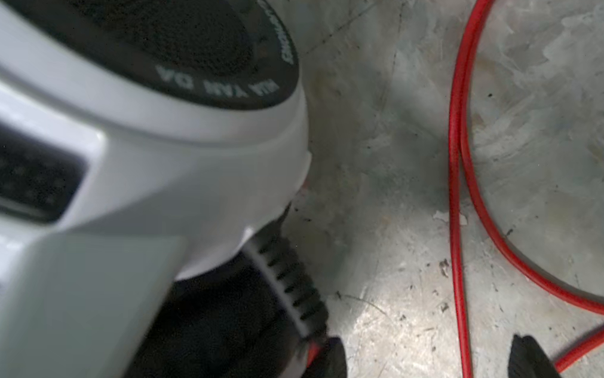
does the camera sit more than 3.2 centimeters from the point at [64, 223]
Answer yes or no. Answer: Yes
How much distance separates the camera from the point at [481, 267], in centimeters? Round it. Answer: 13 centimeters
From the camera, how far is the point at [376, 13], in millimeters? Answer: 129 millimeters
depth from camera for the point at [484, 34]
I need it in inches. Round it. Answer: 5 inches
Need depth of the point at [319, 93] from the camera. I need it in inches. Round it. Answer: 6 inches
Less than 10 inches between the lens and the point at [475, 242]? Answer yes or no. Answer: Yes
